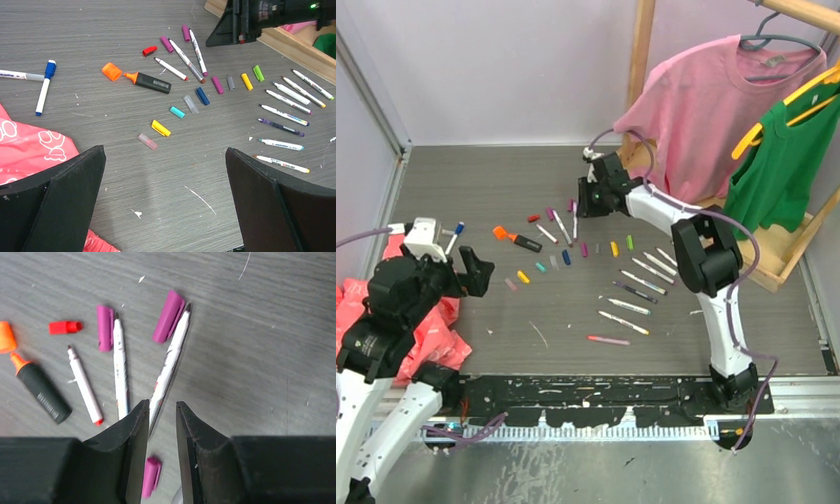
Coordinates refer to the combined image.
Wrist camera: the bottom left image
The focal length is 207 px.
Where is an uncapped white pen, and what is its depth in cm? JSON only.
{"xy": [171, 351], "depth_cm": 16.8}
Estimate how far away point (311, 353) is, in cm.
14.0
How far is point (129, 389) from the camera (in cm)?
19.8
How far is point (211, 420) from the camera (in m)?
0.174
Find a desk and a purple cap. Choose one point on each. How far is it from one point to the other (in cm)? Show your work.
Desk: pixel (252, 357), depth ≈ 15.4 cm
Purple cap: pixel (168, 316), depth ≈ 16.3 cm
Difference across the image ≈ 7.1 cm
Depth difference = 16.3 − 15.4 = 0.9 cm
Total distance = √(difference across the image² + depth difference²) = √(7.1² + 0.9²) = 7.2 cm
